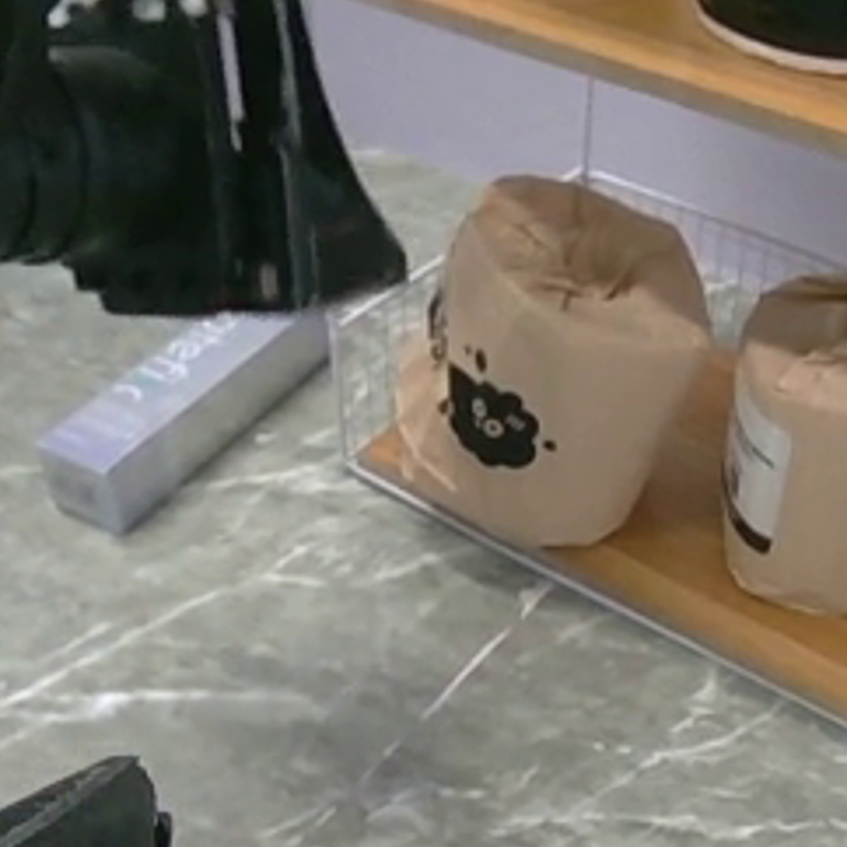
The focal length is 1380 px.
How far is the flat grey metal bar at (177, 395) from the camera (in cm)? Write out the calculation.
Actual size ~ 5.7 cm
Edge pixels: (144, 357), (222, 447)
Apparent size = sqrt((222 - 144)**2 + (447 - 357)**2) = 119 px
Depth = focal length * actual size / apparent size = 1380 * 5.7 / 119 = 66.1 cm
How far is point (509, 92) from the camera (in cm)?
83.7
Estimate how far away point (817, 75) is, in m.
0.437
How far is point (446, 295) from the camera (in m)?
0.575
